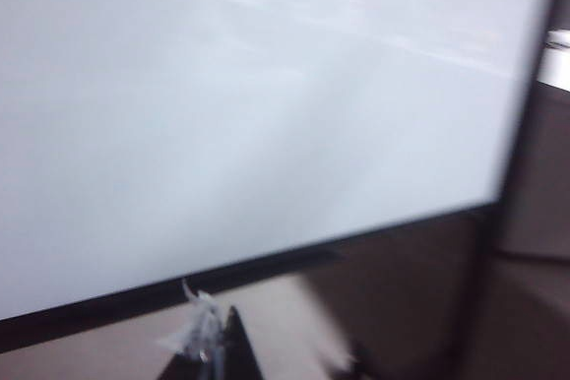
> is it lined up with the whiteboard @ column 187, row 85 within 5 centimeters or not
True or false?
false
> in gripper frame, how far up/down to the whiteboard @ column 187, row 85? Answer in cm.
down 7.2 centimeters
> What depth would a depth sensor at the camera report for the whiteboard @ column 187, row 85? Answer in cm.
41.3 centimeters
